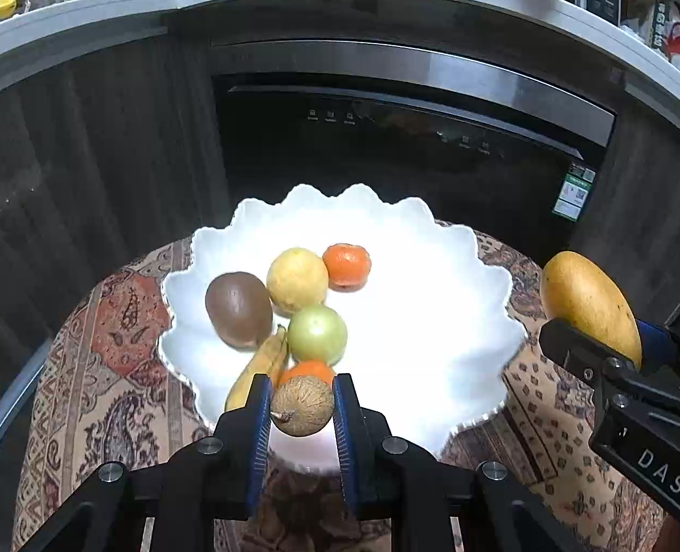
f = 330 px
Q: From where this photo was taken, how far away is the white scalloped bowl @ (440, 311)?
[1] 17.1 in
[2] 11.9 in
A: [2]
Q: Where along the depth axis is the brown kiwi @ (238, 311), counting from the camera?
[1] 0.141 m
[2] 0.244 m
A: [2]
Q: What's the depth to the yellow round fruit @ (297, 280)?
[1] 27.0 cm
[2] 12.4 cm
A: [1]
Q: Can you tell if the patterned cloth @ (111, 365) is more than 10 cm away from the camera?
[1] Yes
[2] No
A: [1]
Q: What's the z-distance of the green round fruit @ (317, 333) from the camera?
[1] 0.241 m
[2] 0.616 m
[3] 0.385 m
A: [1]
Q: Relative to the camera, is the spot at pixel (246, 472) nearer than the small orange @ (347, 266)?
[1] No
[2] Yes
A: [2]
